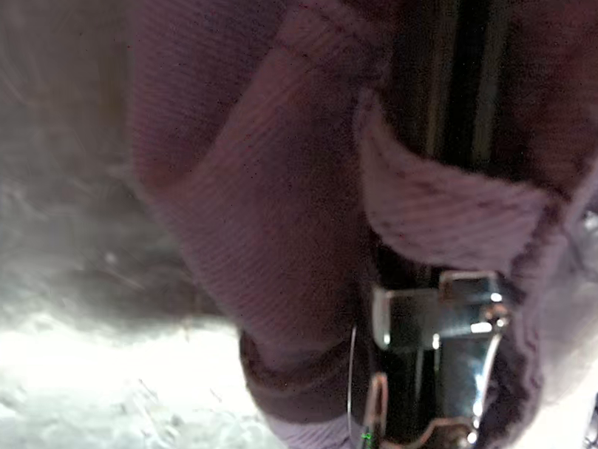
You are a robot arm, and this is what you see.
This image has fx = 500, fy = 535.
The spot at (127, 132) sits 10 cm from the camera.
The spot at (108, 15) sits 9 cm from the camera.
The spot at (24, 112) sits 9 cm from the camera.
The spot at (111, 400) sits 12 cm from the camera.
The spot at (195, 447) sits 13 cm from the camera.
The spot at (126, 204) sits 10 cm from the camera.
